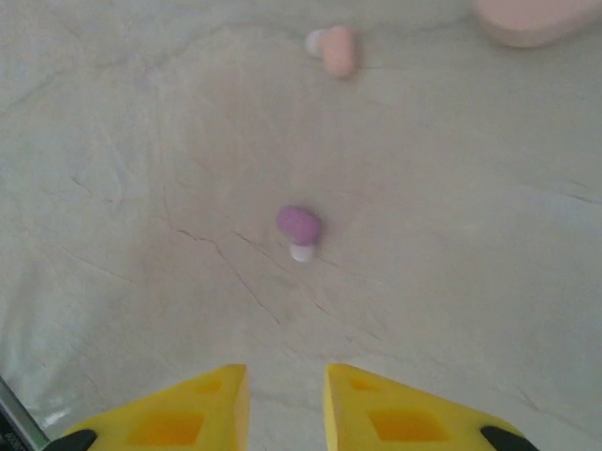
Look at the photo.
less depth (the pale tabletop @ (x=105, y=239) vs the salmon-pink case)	the salmon-pink case
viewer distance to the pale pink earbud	7 inches
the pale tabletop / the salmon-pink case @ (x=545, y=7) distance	11 inches
